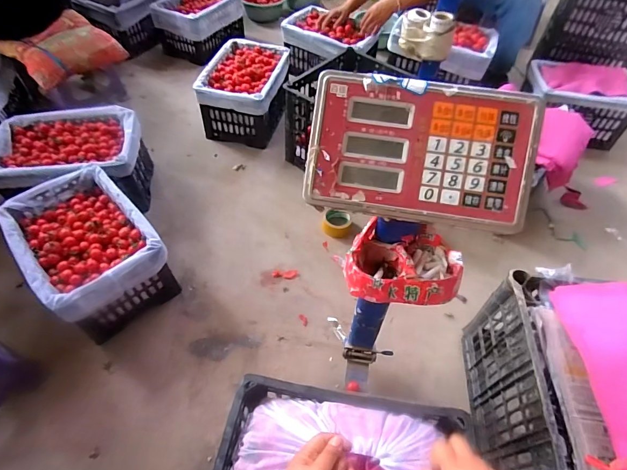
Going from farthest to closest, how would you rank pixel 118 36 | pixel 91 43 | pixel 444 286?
pixel 118 36, pixel 91 43, pixel 444 286

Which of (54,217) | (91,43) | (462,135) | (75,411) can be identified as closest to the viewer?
(462,135)

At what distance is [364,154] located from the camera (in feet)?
1.34

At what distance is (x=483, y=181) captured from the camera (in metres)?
0.39

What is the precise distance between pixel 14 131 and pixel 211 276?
0.64 m

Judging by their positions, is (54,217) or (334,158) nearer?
(334,158)

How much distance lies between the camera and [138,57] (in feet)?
5.05

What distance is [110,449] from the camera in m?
0.76

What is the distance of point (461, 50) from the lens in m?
1.22

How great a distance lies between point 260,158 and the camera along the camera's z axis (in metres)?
1.25

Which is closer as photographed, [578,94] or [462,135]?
[462,135]

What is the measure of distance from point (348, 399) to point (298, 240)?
0.57 meters

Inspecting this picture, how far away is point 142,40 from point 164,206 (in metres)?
0.84

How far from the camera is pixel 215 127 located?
1.27 metres

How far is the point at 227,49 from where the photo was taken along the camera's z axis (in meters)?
1.32

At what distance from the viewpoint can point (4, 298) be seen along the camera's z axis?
91.5 centimetres

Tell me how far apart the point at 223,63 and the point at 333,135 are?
40.94 inches

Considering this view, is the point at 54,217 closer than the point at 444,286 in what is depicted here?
No

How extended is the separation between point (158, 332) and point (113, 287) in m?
0.17

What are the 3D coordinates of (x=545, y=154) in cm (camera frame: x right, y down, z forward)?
(62.9, -21.6, 99.5)

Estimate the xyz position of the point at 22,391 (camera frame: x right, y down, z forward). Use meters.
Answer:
(-0.610, 0.330, 0.788)

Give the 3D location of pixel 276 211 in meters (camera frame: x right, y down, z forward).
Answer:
(-0.112, -0.071, 1.143)

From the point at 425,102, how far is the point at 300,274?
0.68m
